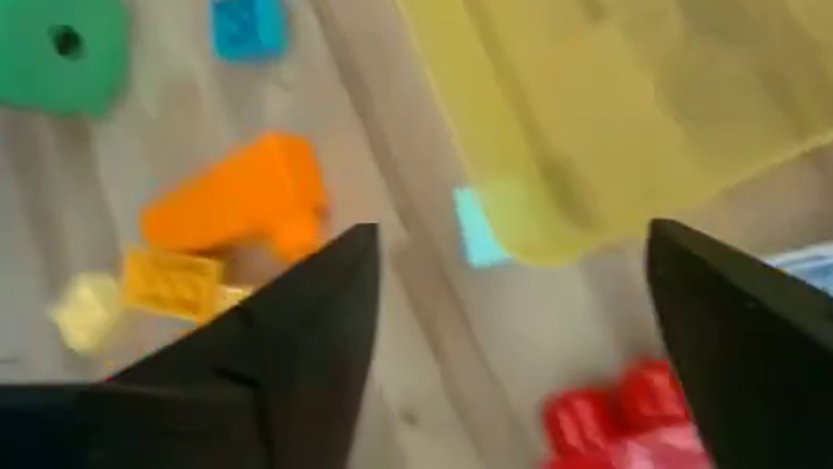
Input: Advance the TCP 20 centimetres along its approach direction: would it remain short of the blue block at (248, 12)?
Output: Yep.
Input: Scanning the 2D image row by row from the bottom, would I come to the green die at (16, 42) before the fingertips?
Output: Nope.
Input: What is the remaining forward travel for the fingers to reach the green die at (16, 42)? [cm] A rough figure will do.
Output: 23 centimetres.
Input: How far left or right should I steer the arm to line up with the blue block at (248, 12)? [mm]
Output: 129 millimetres left.
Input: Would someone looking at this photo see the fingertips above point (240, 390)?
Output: Yep.
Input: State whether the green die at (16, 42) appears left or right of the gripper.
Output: Left.
